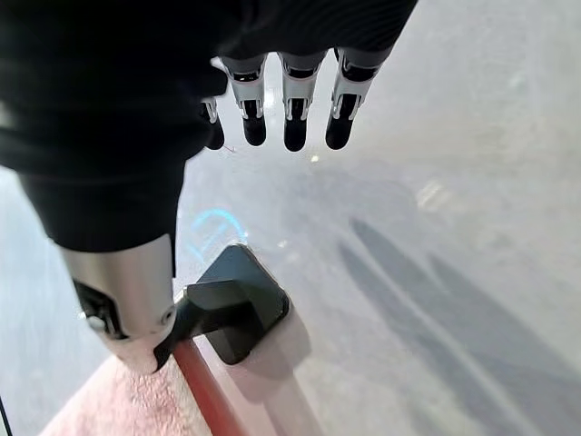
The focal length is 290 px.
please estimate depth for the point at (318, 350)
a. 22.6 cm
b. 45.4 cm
a.
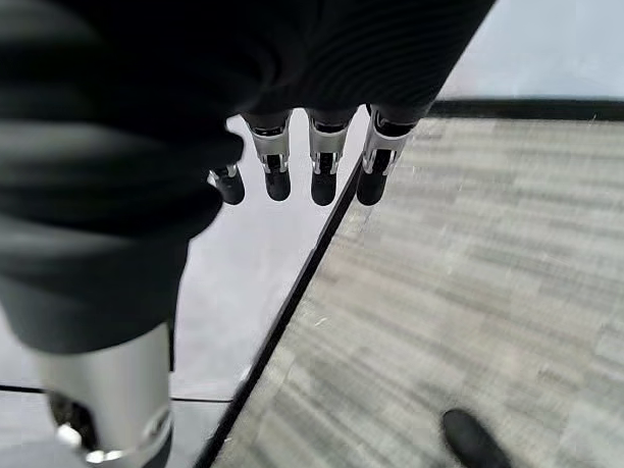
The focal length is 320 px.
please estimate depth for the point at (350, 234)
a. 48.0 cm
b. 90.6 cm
b.
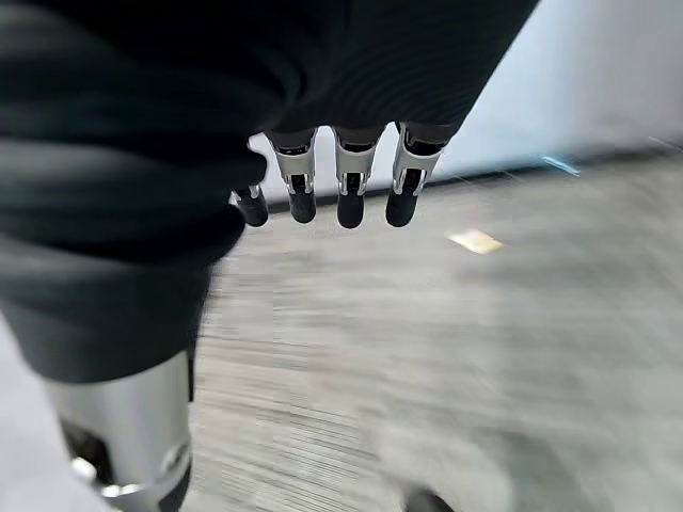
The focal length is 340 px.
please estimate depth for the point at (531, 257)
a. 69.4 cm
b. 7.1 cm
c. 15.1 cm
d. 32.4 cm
a.
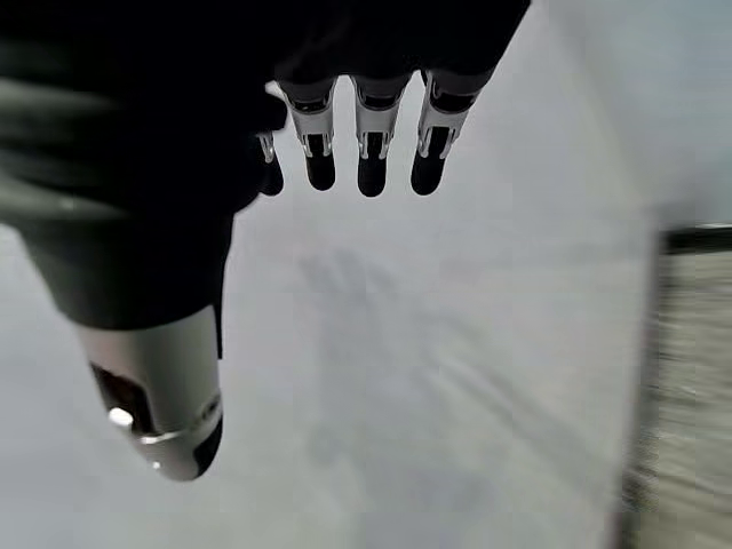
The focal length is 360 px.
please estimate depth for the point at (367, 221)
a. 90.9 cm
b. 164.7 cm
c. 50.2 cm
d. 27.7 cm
d.
